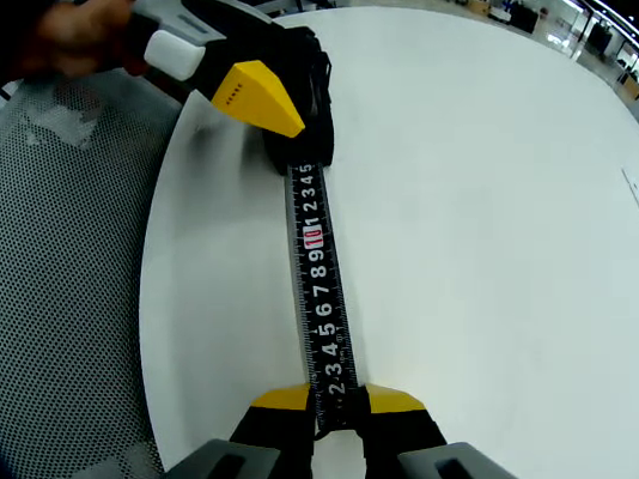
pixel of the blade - (312,271)
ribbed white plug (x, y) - Not found.
